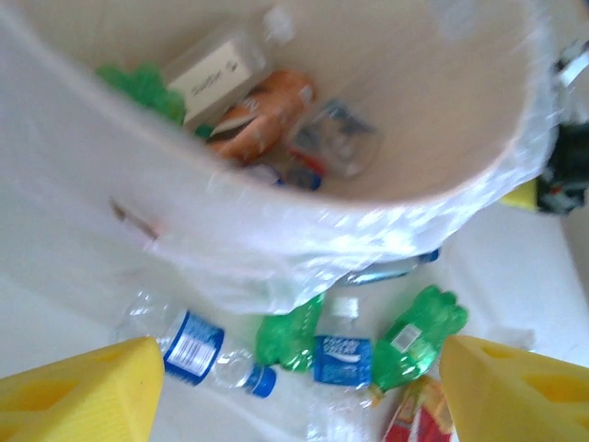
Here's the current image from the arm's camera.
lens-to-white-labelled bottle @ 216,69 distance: 307 millimeters
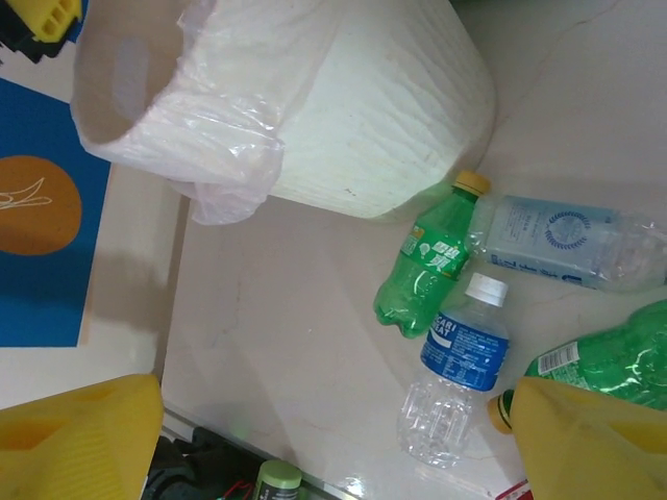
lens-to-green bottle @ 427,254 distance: 358 millimeters
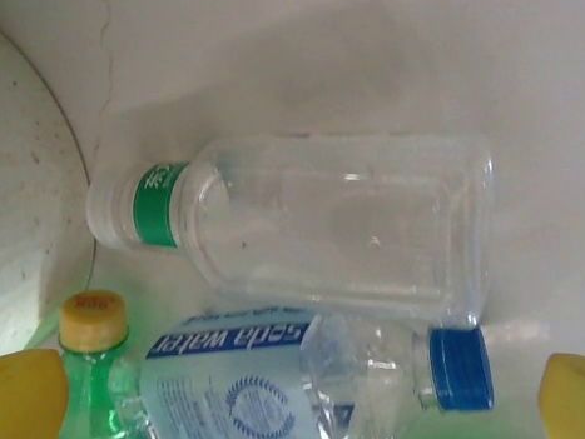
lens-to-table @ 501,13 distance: 172 millimeters
